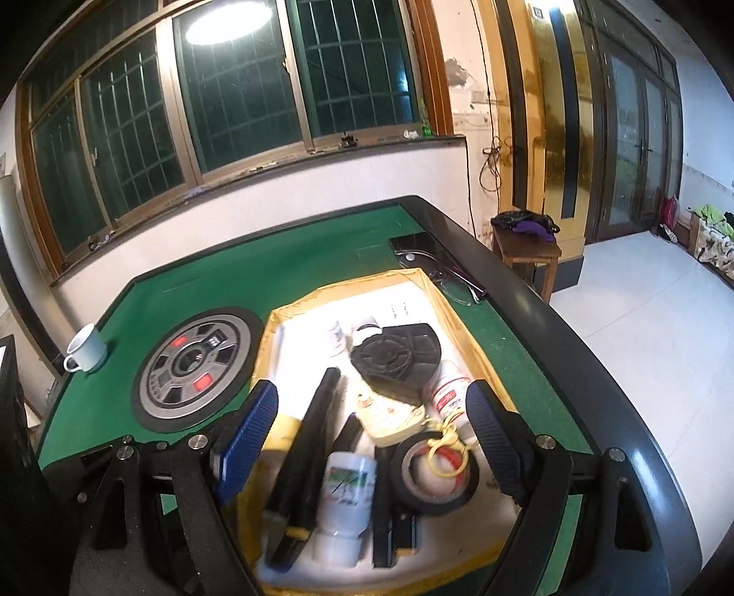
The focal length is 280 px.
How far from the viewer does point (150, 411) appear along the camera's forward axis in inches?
10.32

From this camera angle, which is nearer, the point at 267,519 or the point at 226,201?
the point at 267,519

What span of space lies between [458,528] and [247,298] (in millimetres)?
424

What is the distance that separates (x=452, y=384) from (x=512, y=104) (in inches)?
60.36

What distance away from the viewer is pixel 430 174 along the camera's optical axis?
1.30 metres

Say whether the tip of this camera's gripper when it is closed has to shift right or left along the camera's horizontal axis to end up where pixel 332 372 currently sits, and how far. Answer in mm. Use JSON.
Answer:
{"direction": "left", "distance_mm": 33}

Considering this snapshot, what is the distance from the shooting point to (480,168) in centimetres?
131.6

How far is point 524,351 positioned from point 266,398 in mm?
255

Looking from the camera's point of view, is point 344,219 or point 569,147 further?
point 569,147

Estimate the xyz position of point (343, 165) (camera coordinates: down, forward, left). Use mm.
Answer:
(-679, 1196, 116)

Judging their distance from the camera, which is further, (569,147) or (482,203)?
(482,203)

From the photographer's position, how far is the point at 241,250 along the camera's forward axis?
614 millimetres

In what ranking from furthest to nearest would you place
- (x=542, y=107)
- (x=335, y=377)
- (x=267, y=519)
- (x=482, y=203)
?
(x=482, y=203) → (x=542, y=107) → (x=335, y=377) → (x=267, y=519)

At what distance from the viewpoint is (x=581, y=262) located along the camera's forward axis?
1.35 m

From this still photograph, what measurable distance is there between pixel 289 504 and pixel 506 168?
166.6cm

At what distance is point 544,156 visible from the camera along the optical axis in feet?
3.27

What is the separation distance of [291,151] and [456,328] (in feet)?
4.33

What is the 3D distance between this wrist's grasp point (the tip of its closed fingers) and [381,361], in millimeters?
75

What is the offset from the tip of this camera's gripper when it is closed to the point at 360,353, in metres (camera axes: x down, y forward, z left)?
(-0.003, 0.084, 0.007)

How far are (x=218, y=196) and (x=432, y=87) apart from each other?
3.814 feet

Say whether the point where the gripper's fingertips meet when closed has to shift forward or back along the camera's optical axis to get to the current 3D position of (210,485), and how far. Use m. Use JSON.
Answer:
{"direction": "back", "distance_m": 0.072}

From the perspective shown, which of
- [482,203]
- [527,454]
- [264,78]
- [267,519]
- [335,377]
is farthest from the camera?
[482,203]

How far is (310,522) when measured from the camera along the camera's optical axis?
0.14 metres

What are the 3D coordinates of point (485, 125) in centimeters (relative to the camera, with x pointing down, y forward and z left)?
(-98.2, 116.9, -62.1)

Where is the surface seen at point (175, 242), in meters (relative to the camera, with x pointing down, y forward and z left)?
(-0.352, 1.181, 1.002)

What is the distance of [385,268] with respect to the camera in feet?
1.43

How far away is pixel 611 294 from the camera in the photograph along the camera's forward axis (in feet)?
4.41
